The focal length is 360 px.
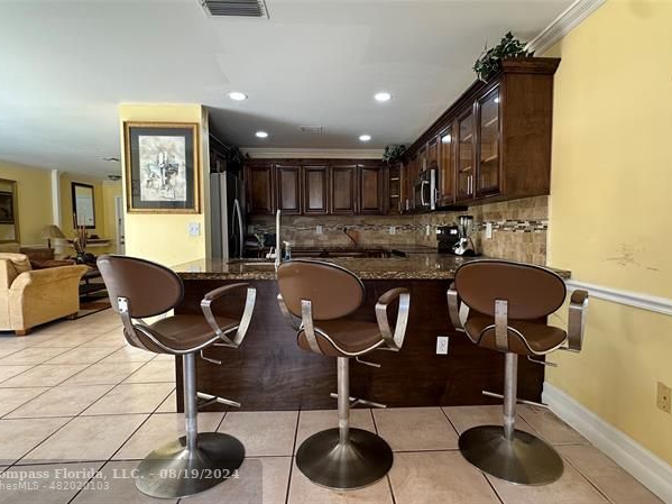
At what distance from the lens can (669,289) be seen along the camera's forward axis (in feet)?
4.82

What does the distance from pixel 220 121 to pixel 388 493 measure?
3758 mm

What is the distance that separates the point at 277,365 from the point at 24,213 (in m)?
7.47

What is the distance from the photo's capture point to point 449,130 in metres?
3.13

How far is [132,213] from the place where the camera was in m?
3.60

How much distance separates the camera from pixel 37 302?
4.14 m

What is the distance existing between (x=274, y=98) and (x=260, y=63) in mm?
674

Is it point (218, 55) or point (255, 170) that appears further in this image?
point (255, 170)

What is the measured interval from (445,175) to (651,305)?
1.97 metres

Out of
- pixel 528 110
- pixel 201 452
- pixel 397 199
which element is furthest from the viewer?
pixel 397 199

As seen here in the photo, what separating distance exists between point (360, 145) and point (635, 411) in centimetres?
426

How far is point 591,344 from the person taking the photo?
1937 millimetres

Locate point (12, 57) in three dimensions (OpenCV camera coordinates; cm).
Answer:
(-223, -134, 259)

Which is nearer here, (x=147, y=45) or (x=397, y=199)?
(x=147, y=45)

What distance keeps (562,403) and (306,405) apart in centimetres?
155

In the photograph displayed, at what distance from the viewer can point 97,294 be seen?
21.1 ft

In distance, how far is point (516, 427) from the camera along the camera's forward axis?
6.72 feet

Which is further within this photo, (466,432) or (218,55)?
(218,55)

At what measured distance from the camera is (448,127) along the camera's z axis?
3.15m

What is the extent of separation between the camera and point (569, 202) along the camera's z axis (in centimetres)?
208

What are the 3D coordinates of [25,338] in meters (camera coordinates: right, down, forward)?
(-3.27, 0.91, 3.95)

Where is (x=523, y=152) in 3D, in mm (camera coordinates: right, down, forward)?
(1154, -612, 2197)

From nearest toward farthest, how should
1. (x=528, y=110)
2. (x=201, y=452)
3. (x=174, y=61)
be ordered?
(x=201, y=452) < (x=528, y=110) < (x=174, y=61)
